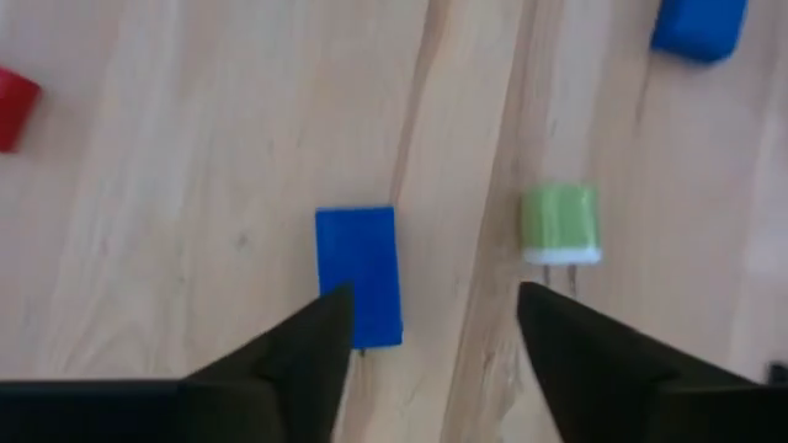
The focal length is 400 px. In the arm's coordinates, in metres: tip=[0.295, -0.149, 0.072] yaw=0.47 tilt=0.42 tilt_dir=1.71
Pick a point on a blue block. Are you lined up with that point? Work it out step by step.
Blue block: pixel (357, 239)
Spot straight below the gripper: (401, 276)
Error right in the image ~ -0.019 m
Error up in the image ~ 0.016 m
Image right, in the arm's axes = (cos(yaw), sin(yaw)) = (cos(0.47), sin(0.47)) = (0.892, 0.453)
Image up, in the arm's axes = (-sin(yaw), cos(yaw)) = (-0.453, 0.892)
Move = error right * image right + error up * image up = -0.019 * (0.892, 0.453) + 0.016 * (-0.453, 0.892) = (-0.024, 0.006) m
Goal = tip + move = (0.295, -0.149) + (-0.024, 0.006) = (0.271, -0.143) m
Length of the move = sqrt((-0.024)**2 + 0.006**2) = 0.025 m
Lined up (within 0.02 m)? 0.025 >= 0.02, so no
